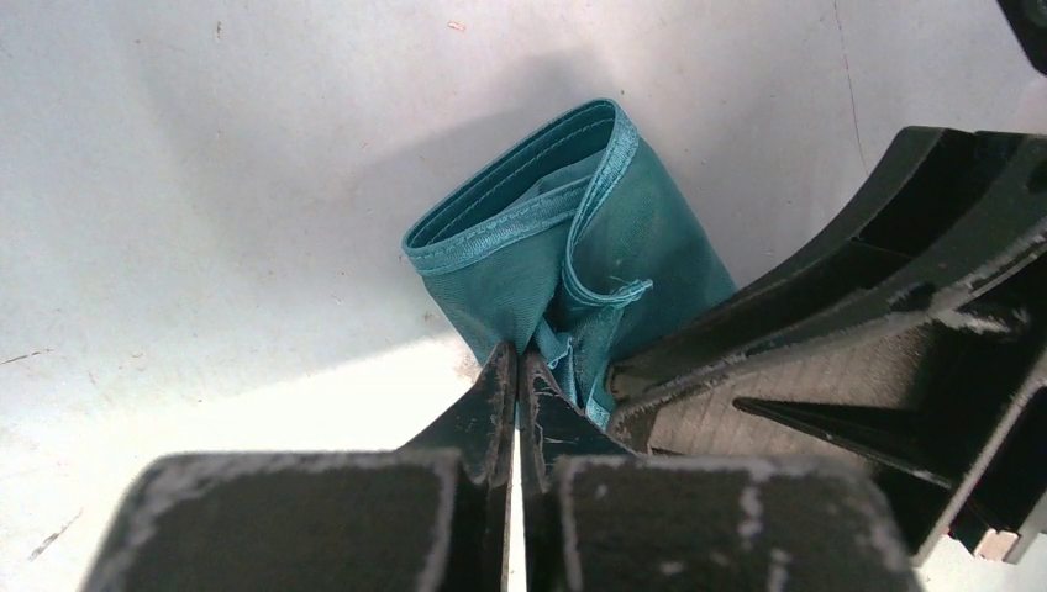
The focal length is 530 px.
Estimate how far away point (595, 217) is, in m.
0.148
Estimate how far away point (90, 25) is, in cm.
12.1
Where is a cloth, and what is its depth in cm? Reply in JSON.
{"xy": [564, 259], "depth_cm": 14.3}
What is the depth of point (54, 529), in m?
0.142
